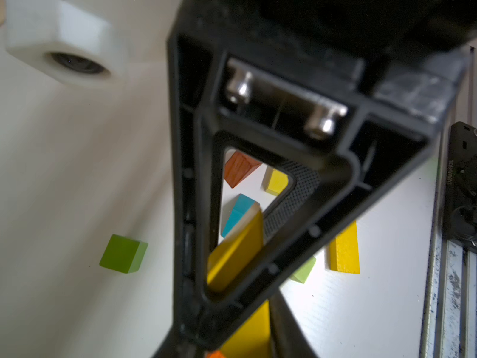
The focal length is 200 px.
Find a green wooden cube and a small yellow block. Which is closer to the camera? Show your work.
Green wooden cube: pixel (124, 254), depth ≈ 20.4 cm
Small yellow block: pixel (344, 256), depth ≈ 24.0 cm
Comparison: 20.4 < 24.0
Answer: green wooden cube
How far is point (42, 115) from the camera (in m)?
0.271
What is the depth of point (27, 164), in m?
0.249
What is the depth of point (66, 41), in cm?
6.1
